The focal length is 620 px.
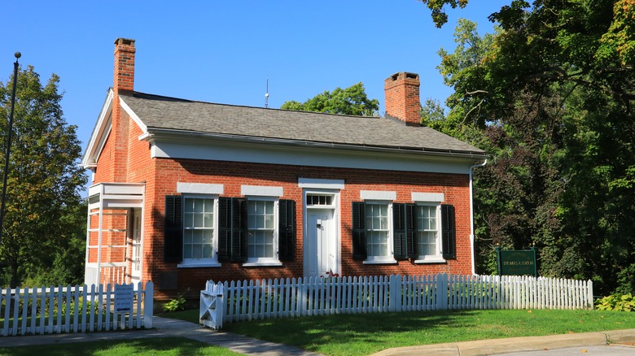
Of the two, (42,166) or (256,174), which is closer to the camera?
(256,174)

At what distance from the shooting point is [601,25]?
51.7ft

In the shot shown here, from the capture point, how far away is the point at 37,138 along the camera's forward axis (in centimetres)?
3055

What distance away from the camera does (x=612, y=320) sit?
13.1m

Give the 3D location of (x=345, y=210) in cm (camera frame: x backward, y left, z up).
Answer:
(-1764, -80, -94)

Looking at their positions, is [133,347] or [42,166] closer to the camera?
[133,347]

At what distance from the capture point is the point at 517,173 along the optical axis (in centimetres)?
2655

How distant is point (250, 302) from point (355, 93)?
30.4 meters

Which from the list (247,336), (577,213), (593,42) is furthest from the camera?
(577,213)

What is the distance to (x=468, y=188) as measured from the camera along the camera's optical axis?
19750 millimetres

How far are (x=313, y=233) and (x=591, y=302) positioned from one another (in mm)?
7642

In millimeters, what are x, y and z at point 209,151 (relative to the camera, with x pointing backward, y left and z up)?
(-15844, 2761, 677)

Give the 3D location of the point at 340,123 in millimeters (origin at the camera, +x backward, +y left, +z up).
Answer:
(-20484, -768, 1792)

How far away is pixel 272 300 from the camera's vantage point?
14711mm

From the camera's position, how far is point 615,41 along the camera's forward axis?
1428 cm

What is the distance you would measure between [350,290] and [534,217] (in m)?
14.9

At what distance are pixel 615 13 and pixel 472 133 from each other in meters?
15.1

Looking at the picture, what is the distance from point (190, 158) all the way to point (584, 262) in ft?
54.5

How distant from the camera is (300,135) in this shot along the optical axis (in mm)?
17438

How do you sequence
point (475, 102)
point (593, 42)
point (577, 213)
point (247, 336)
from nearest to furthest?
point (247, 336)
point (593, 42)
point (475, 102)
point (577, 213)

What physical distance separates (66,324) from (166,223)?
4.41 meters

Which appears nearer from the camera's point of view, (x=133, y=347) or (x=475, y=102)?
(x=133, y=347)

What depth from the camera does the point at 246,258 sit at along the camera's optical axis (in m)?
16.0
